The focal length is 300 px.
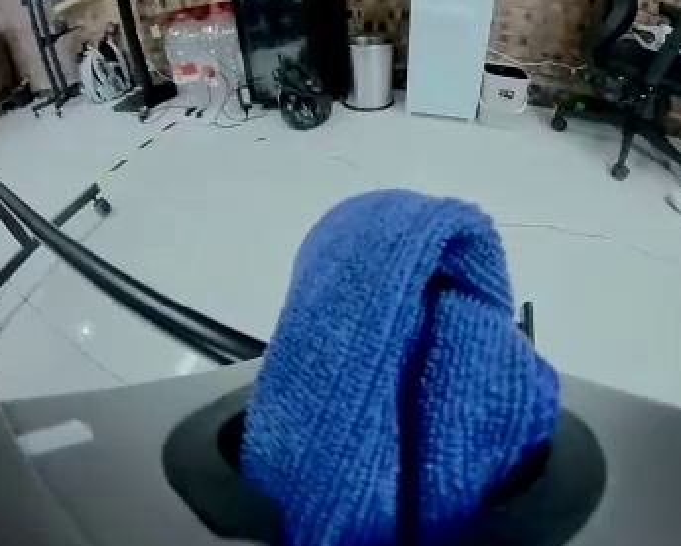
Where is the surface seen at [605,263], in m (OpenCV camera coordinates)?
(0.634, 0.004, 0.563)

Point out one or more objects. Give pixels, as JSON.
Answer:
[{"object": "blue cloth", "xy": [396, 381]}]

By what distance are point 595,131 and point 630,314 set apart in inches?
39.07

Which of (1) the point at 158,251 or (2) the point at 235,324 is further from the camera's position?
(1) the point at 158,251

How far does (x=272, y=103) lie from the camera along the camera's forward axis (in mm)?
1205

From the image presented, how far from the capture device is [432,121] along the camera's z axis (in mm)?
1053

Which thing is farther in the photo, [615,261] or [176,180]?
[176,180]

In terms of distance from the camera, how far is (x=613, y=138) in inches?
35.36

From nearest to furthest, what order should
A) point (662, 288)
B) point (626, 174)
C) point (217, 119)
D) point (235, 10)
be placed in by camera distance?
point (662, 288), point (626, 174), point (235, 10), point (217, 119)

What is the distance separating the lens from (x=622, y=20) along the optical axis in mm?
473

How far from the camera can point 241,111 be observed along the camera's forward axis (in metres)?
1.207

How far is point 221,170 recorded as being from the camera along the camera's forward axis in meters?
0.939

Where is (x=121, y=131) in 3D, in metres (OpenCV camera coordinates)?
(-1.162, -0.666, 1.287)

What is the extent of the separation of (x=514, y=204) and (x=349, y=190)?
1.539 feet

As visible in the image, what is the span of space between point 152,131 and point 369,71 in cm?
104.9

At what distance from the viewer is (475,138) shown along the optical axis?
3.102 feet

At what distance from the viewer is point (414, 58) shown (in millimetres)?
903

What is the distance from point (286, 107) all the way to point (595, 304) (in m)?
1.174
